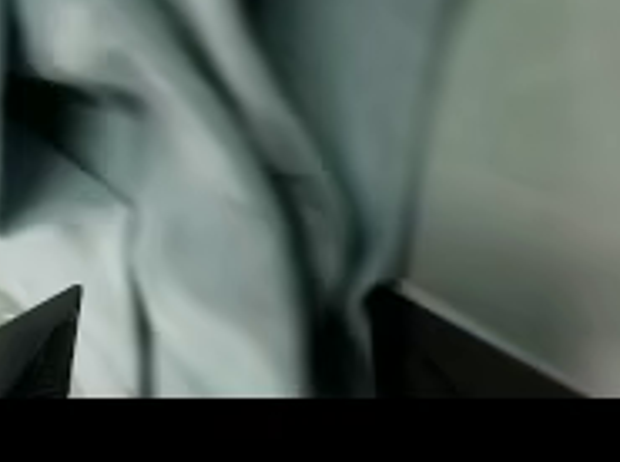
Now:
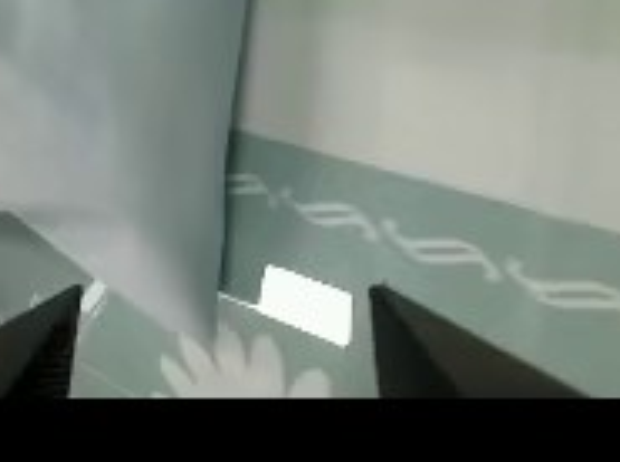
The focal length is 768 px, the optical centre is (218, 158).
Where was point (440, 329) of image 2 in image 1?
on the gripper
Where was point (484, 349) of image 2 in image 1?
on the gripper
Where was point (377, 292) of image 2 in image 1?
on the gripper
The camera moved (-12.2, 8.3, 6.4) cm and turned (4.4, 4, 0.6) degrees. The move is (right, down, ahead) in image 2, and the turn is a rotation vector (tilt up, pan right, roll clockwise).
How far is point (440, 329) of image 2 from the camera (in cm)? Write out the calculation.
In image 1: it moves with the camera, so can't triangulate
Depth by eye ≈ 16.4 cm
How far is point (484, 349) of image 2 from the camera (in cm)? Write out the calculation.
In image 1: it moves with the camera, so can't triangulate
Depth by eye ≈ 15.2 cm
